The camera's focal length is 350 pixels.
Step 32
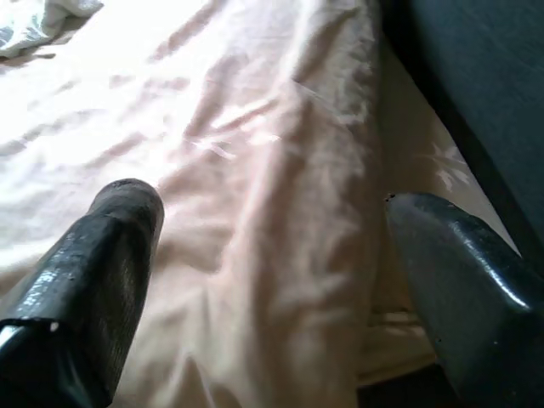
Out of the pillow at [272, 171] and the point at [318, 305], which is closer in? point at [318, 305]
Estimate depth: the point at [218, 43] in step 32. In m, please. 0.337
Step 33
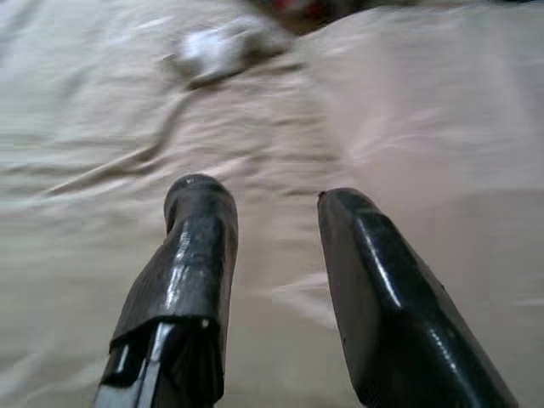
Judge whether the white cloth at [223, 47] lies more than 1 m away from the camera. no
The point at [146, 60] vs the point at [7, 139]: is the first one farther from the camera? yes
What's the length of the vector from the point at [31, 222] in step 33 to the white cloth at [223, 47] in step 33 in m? 0.396
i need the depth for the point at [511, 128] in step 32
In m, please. 0.349
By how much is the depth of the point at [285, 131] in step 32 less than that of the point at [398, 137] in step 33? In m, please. 0.067
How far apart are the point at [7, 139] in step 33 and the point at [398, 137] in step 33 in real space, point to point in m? 0.500
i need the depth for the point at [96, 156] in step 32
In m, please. 0.262
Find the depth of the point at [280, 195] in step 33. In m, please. 0.422
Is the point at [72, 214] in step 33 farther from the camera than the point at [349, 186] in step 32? yes
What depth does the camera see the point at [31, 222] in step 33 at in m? 0.386
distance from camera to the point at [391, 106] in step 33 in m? 0.356
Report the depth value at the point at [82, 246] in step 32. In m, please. 0.063
